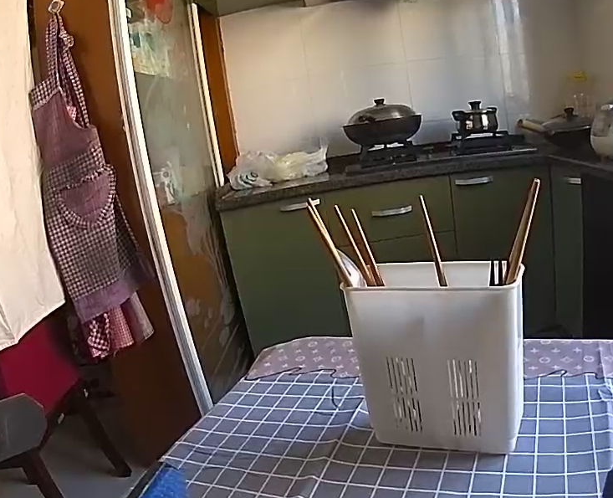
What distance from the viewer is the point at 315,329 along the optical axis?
6.798 feet

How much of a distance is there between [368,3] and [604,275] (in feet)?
5.294

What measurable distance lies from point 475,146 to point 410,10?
0.769 meters

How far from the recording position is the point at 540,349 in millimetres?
562

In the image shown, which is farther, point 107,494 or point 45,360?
point 107,494

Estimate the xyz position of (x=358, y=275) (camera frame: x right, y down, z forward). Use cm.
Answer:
(4.5, 2.3, 45.0)

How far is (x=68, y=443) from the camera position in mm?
1936

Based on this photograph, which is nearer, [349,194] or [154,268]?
[154,268]

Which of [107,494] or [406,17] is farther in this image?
[406,17]

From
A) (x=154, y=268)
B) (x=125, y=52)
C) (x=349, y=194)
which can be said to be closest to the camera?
(x=125, y=52)

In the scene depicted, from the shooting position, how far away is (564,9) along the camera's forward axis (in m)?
2.145

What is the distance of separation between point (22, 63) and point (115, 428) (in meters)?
1.306

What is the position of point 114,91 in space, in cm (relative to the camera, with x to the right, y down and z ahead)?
(-53.9, -44.6, 132.4)

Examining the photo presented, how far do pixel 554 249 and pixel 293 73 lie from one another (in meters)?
1.406

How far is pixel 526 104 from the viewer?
2267 millimetres

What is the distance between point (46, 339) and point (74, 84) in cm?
73.7

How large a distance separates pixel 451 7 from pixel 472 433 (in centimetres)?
229.8

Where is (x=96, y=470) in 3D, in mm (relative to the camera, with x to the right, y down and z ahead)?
(-829, 796, 1716)

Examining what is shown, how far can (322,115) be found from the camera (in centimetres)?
236.9

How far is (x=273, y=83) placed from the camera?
2.354 meters

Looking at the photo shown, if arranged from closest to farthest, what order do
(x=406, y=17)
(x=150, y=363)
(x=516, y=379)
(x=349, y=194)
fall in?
(x=516, y=379)
(x=150, y=363)
(x=349, y=194)
(x=406, y=17)

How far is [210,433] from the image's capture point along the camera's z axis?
53.7 cm

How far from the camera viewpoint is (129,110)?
4.303 feet
